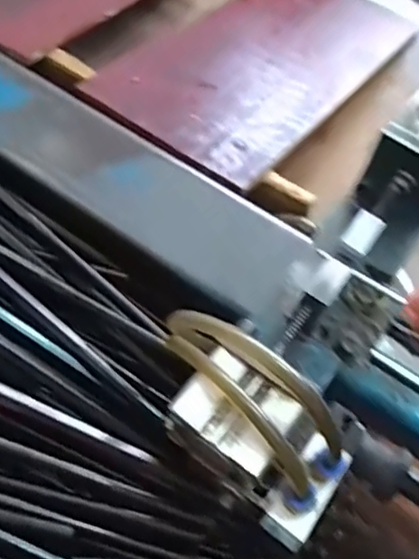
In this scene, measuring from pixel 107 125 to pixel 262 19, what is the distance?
25.2 centimetres

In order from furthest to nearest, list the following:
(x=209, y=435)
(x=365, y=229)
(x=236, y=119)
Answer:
(x=236, y=119), (x=365, y=229), (x=209, y=435)

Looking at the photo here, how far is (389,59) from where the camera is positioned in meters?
0.599

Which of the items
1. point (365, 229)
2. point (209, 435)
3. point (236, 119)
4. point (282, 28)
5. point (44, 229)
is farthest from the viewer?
point (282, 28)

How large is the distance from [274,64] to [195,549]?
16.19 inches

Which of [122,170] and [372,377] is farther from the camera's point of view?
[122,170]

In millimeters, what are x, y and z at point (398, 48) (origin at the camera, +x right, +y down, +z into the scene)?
(196, -239, 609)

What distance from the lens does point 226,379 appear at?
295 mm

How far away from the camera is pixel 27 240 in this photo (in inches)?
16.64

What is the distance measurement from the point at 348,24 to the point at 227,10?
12.9cm

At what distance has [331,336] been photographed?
38.6 cm

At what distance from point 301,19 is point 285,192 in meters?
0.258

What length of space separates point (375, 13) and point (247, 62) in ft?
0.633

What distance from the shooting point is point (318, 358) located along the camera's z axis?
360mm

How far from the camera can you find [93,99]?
477 mm

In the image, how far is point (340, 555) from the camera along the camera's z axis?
1.247ft

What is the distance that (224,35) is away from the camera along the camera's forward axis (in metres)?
0.567

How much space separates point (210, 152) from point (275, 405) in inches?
9.48

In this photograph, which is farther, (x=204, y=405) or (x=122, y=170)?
(x=122, y=170)

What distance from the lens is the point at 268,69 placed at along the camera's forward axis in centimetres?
54.4

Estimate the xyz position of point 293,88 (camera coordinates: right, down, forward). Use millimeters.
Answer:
(75, -172, 533)

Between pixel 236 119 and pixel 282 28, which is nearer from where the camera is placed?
pixel 236 119

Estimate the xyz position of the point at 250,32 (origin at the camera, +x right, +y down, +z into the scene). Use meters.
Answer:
(0.040, -0.241, 0.577)
